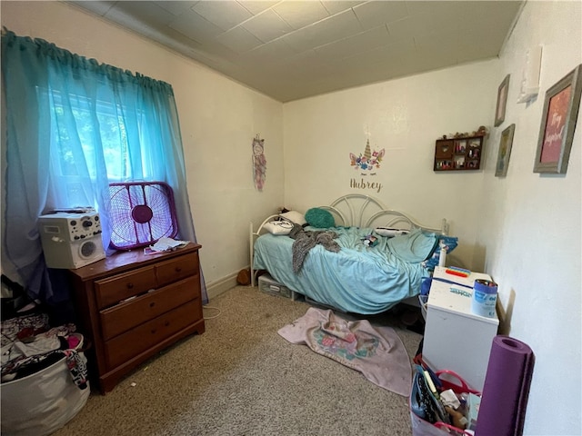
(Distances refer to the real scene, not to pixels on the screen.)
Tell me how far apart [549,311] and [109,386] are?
85.9 inches

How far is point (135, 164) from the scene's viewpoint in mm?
1809

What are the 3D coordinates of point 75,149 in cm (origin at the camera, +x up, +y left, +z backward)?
(43, 134, -148)

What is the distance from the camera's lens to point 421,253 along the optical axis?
2004 millimetres

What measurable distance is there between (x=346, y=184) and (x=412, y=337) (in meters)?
1.80

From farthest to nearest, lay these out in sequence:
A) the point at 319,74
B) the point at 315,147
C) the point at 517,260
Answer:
the point at 315,147, the point at 319,74, the point at 517,260

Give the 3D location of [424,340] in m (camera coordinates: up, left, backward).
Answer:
(-0.68, -0.75, -1.32)

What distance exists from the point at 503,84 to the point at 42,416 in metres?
3.53

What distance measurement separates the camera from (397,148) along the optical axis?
2656 mm

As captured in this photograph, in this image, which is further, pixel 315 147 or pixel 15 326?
pixel 315 147

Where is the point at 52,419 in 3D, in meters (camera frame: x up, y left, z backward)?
(-1.03, 1.22, -1.21)

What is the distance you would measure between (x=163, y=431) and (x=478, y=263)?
103 inches

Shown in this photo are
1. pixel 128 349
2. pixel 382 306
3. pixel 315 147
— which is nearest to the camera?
pixel 128 349

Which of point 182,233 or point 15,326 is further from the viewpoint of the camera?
point 182,233

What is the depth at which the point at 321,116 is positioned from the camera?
310 cm

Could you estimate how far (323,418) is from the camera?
4.29 feet

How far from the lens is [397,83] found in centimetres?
256

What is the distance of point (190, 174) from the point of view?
2275mm

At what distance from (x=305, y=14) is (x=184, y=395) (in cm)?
257

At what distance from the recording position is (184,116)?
2.17 metres

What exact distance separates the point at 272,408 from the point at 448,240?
1.78 meters

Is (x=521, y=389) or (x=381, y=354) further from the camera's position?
(x=381, y=354)

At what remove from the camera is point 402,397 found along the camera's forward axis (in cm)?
143
